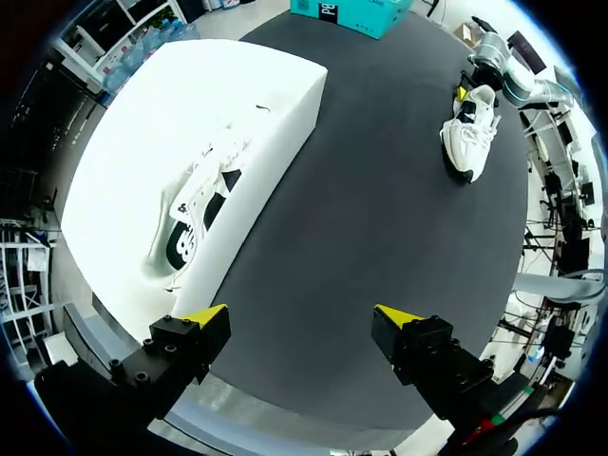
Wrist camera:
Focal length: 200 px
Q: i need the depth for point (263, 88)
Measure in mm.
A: Roughly 251mm.
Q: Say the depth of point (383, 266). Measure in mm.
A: 303mm.
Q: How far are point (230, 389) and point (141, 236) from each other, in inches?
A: roughly 13.4in
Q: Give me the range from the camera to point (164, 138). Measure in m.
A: Approximately 0.287m.
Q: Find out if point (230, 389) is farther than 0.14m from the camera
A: Yes.
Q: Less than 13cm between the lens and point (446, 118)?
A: No.
